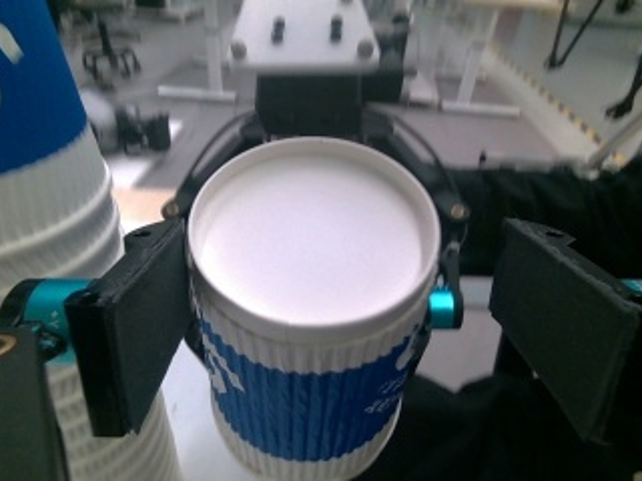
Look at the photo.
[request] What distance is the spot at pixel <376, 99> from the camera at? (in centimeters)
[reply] 17.5 cm
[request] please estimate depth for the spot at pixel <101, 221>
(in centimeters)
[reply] 14.8 cm
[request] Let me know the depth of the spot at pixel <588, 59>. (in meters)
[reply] 3.376 m
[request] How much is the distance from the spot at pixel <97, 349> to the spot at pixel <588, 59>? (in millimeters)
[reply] 4149 mm
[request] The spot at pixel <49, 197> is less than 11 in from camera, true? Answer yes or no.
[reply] yes
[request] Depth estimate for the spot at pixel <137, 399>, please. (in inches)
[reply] 2.8 in
